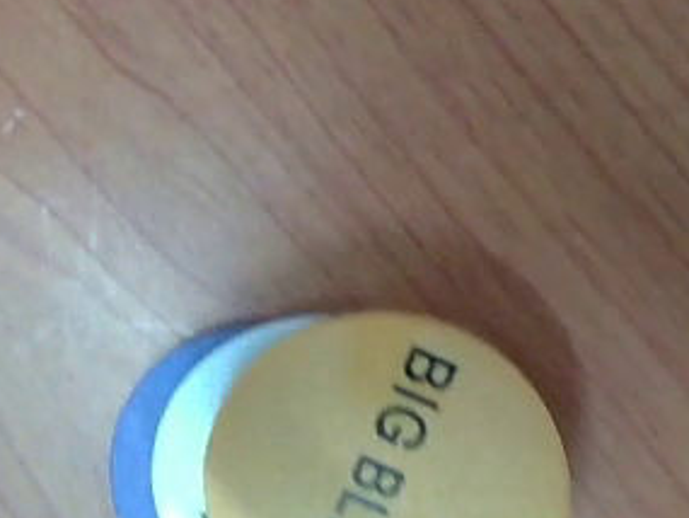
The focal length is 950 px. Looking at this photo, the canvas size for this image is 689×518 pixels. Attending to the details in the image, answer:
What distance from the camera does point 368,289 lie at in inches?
5.03

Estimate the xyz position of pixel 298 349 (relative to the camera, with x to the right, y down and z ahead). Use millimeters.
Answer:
(-6, 11, 121)

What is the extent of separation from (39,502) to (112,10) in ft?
0.24

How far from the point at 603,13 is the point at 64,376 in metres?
0.09

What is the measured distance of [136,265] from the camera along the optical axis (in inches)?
5.24

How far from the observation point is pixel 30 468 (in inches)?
5.63

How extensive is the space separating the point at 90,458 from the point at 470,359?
0.06 metres

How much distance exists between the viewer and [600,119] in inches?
4.64

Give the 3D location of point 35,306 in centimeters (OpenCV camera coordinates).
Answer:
(-4.4, 0.7, 13.7)

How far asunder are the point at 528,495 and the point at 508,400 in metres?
0.01

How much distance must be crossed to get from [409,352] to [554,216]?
2.6 cm

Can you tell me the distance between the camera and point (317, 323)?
12.3 centimetres

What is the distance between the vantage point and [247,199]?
0.422 feet

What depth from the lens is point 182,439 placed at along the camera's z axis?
126 mm

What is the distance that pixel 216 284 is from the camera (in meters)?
0.13

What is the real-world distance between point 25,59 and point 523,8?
0.219 feet

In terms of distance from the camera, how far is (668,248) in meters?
0.12

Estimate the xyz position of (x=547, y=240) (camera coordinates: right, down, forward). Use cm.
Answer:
(2.7, -0.2, 12.2)
